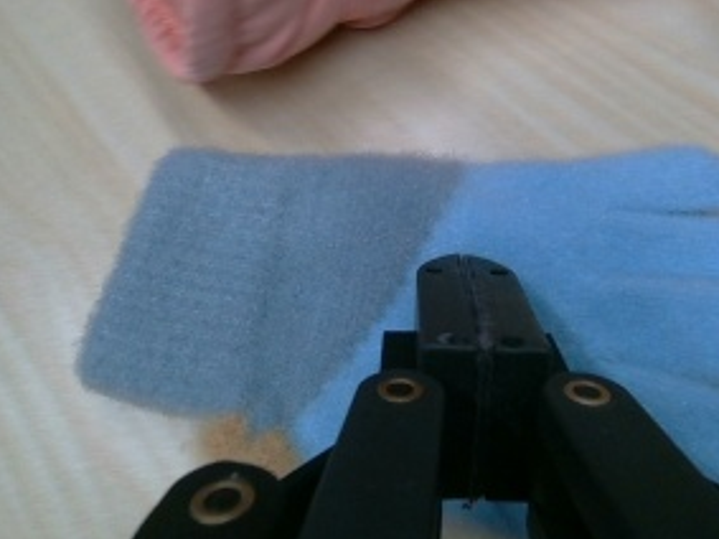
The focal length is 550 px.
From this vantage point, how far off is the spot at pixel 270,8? Around 112 mm.
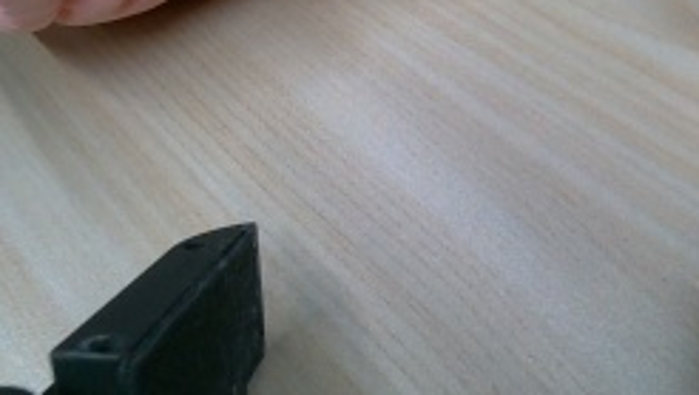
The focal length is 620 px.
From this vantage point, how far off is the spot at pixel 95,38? Around 148 mm.
